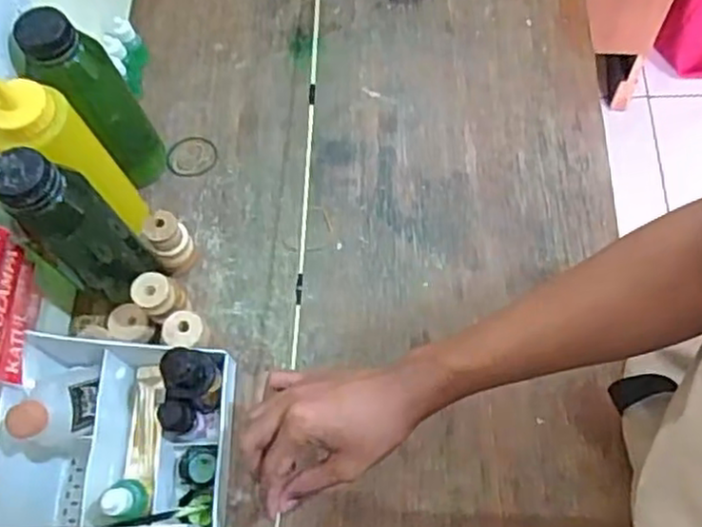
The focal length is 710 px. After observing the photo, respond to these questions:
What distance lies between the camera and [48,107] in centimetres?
53.6

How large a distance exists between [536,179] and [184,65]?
0.39 m

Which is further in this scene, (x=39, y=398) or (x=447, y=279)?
(x=447, y=279)

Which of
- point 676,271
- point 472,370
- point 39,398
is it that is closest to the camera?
point 676,271

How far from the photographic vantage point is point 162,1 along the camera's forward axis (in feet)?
2.64

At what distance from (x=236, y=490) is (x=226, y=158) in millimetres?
316

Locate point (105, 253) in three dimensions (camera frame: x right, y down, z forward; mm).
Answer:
(-194, -8, 585)

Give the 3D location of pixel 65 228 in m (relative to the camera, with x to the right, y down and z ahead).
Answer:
(-0.206, -0.025, 0.535)

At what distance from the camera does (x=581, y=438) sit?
0.56 metres

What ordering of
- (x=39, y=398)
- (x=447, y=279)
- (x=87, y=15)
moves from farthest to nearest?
(x=87, y=15)
(x=447, y=279)
(x=39, y=398)

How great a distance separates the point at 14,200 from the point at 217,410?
22.5cm

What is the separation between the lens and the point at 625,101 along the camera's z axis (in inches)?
60.83

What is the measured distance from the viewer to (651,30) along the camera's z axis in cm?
132.7

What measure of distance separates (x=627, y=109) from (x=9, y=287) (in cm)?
139.0

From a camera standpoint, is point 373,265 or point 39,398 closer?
point 39,398

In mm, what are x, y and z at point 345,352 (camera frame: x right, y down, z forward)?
(-3, 78, 623)

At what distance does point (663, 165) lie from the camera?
5.109ft

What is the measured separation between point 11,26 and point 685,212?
1.623 feet

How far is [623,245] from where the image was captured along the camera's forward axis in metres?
0.42

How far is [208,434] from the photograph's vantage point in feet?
1.91

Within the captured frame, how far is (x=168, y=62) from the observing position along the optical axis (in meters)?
0.78

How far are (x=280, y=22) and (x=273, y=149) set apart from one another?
15.6 centimetres

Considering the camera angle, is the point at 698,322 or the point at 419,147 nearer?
the point at 698,322
